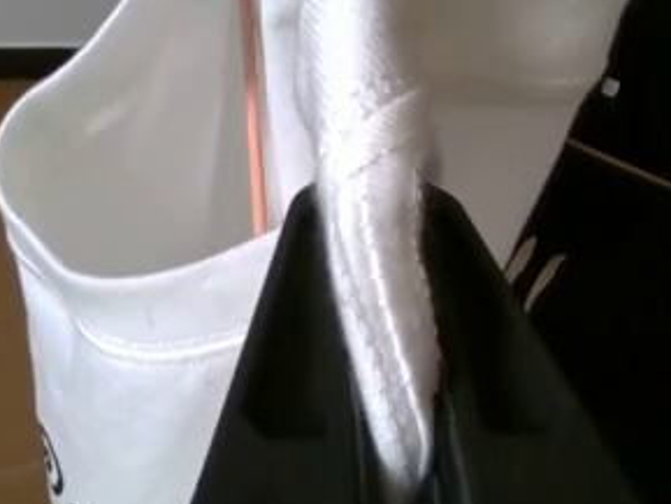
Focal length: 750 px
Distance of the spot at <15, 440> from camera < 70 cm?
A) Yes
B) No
B)
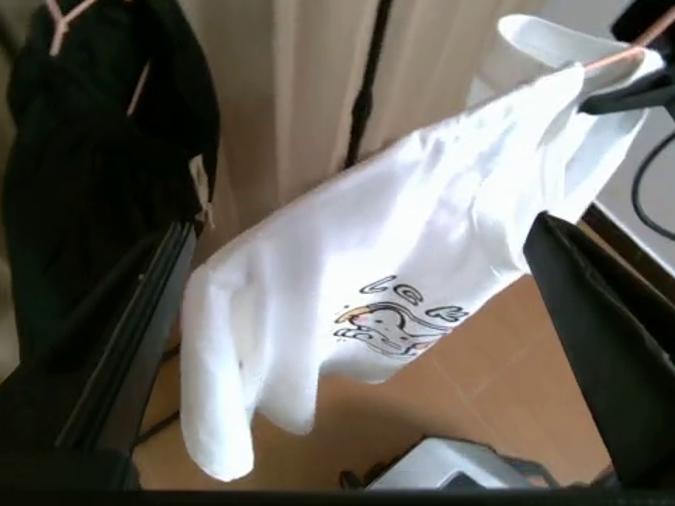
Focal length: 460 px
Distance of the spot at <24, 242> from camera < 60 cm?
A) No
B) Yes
B)
